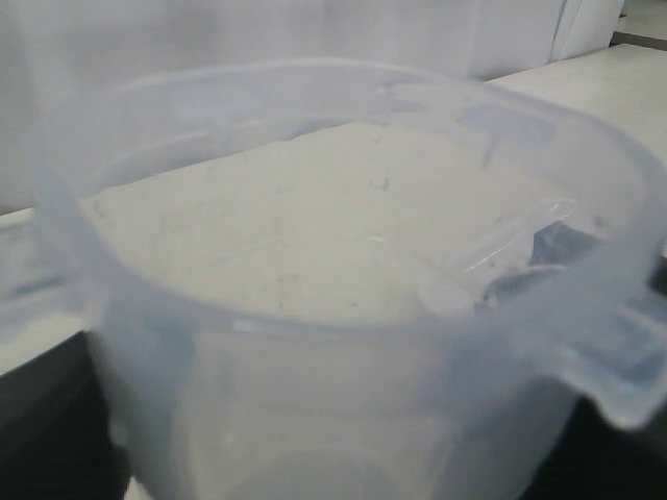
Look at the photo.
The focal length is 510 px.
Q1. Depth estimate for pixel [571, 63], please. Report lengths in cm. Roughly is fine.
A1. 79 cm

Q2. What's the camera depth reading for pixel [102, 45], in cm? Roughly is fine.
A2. 38 cm

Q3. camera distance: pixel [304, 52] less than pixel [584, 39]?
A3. Yes

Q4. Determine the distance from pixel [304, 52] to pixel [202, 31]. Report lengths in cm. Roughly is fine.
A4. 11 cm

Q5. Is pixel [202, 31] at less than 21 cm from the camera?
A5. No

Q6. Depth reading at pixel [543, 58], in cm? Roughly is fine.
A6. 77 cm

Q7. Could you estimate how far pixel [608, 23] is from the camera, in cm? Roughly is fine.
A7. 84 cm

